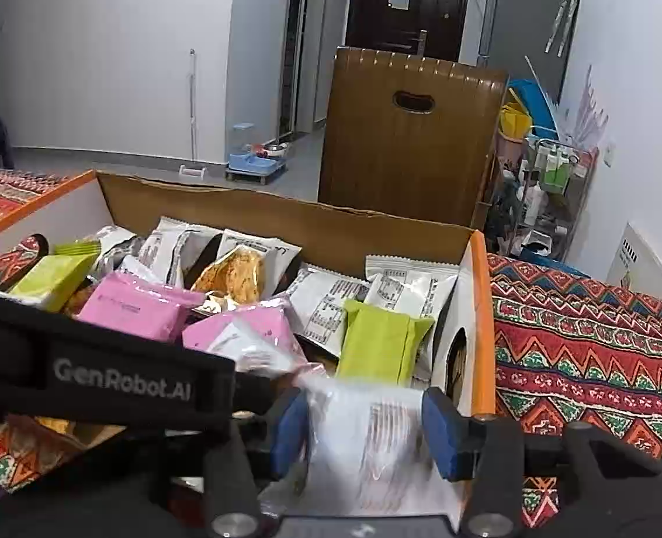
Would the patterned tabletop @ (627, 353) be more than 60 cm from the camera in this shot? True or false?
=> False
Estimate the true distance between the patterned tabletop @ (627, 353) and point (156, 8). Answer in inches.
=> Around 119.3 in
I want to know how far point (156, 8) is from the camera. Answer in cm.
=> Around 230.7 cm
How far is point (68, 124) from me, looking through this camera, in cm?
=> Around 292.0 cm
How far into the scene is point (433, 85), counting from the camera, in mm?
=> Around 889 mm
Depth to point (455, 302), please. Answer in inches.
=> Around 10.3 in
